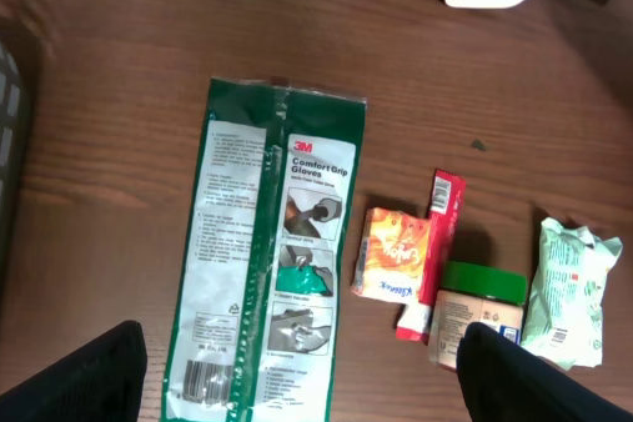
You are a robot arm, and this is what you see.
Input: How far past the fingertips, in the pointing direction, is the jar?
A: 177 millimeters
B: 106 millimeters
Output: A
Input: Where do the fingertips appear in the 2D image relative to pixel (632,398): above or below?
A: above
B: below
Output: A
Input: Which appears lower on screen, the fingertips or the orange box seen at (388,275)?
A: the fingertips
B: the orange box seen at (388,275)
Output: A
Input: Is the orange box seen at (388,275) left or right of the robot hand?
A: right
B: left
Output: A
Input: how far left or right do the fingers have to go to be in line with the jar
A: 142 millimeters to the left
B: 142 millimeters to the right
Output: B
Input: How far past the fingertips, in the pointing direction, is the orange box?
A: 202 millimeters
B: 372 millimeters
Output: A
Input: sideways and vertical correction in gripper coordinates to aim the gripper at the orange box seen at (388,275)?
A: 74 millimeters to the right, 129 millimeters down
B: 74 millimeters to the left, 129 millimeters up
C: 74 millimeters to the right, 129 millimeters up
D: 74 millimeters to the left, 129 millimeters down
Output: A
